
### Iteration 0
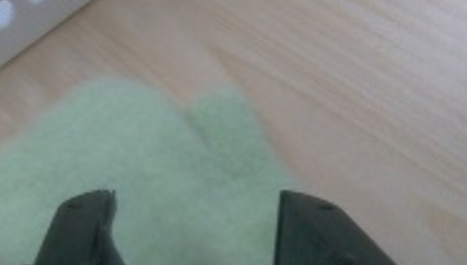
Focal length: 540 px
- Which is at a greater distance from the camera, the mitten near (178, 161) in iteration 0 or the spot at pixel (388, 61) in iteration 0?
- The spot at pixel (388, 61) in iteration 0
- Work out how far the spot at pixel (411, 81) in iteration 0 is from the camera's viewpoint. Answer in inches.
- Around 7.6 inches

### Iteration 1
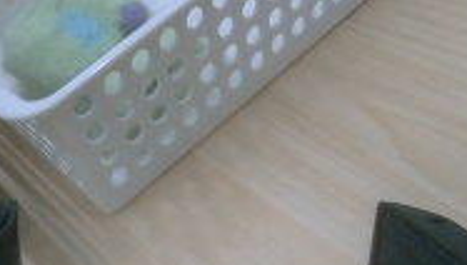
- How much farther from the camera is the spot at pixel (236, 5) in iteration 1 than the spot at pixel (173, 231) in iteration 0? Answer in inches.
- 3.8 inches
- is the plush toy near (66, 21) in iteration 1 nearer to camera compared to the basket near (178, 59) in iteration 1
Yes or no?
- No
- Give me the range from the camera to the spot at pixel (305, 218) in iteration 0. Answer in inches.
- Around 3.5 inches
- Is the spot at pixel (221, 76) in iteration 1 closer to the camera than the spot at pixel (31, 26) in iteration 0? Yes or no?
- No
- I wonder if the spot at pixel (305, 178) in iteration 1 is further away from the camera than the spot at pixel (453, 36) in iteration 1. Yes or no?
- No
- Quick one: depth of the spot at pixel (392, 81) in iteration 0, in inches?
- Around 7.6 inches
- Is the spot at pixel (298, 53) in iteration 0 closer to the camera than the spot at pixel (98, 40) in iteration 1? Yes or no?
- Yes
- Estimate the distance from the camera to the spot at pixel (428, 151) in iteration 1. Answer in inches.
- Around 9.8 inches
